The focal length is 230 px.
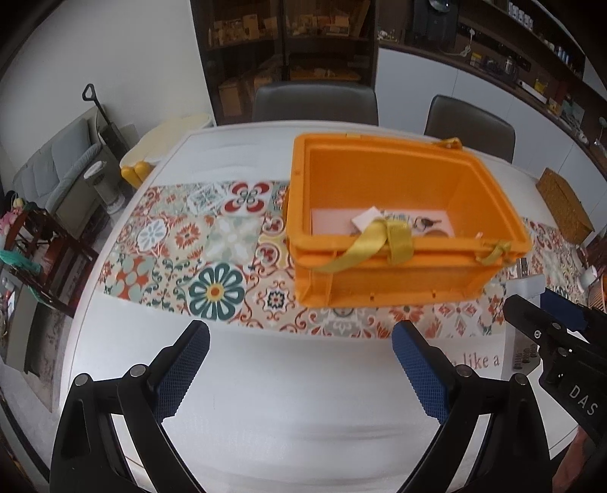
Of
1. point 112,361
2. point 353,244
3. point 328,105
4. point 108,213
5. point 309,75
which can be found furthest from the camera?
point 108,213

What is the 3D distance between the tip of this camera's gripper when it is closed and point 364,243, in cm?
8.4

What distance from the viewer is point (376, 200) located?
1.195ft

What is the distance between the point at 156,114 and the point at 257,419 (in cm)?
198.9

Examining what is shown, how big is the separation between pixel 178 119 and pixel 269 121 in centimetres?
124.6

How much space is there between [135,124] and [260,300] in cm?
203.0

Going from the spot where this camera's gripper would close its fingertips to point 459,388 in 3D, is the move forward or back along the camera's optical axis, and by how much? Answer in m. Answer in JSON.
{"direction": "back", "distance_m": 0.073}

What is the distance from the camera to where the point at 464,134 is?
0.55 m

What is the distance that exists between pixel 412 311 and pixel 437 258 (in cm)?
12.2

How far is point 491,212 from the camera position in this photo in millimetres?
242

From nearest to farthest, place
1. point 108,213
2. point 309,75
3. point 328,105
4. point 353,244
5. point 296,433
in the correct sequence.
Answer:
point 353,244, point 296,433, point 328,105, point 309,75, point 108,213

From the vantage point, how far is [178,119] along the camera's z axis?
1335mm

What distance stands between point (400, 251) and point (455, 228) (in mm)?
254

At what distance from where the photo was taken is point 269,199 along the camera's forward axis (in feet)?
1.39

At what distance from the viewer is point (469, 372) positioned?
6.3cm

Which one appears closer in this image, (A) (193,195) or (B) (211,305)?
(B) (211,305)

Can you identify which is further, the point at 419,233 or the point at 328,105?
the point at 328,105

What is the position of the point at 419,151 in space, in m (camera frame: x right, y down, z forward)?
(0.172, -0.154, 0.282)

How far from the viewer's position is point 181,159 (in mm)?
540

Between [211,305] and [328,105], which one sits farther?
[328,105]

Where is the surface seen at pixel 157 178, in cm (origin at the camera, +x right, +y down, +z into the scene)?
(-37.5, -20.7, 50.2)

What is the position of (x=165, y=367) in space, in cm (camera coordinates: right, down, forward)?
(-5.1, 4.2, 7.0)

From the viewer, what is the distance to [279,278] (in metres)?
0.33

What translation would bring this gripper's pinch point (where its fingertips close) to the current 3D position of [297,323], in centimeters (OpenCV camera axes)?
(-0.4, 5.0, 16.7)

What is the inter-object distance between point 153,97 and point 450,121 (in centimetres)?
185.1

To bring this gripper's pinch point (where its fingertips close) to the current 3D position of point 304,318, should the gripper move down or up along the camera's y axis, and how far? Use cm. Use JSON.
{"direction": "down", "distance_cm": 4.5}

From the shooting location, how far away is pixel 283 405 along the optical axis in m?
0.24
